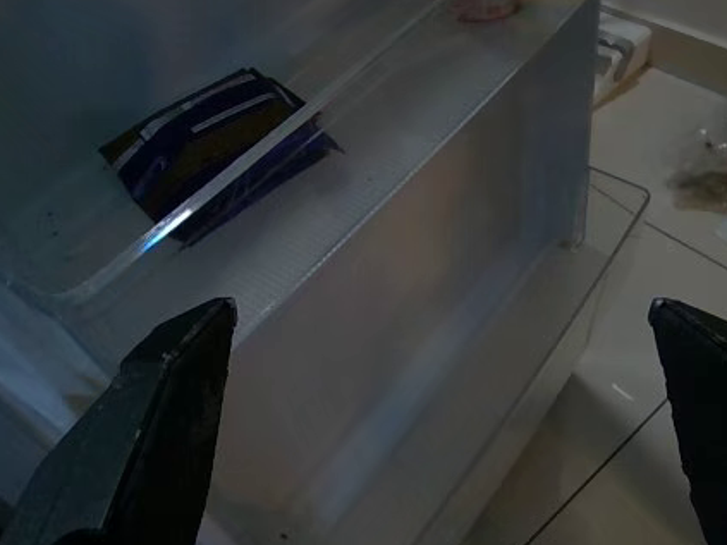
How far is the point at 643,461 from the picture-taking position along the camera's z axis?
0.785 meters

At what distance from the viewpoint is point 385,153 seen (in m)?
0.249

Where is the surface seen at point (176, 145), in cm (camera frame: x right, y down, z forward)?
(-6.0, -4.1, 22.7)

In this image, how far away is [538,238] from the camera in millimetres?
613

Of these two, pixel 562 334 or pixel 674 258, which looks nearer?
pixel 562 334

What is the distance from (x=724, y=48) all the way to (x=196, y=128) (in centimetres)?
98.8

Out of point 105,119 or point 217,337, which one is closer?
point 217,337

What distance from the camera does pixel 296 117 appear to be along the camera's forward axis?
180 millimetres

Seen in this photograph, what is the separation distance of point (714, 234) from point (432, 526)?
2.260ft

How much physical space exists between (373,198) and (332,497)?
314mm

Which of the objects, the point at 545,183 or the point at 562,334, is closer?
the point at 562,334

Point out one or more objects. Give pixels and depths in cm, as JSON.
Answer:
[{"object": "packet", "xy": [212, 136], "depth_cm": 22.8}]

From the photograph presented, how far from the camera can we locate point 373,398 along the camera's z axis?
1.675 ft

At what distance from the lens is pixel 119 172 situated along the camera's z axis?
23.3cm

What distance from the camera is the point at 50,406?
0.734ft

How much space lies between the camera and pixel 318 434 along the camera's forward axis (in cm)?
47.0

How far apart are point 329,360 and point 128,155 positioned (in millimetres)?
237

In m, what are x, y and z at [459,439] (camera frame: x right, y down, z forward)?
(0.069, 0.119, 0.504)
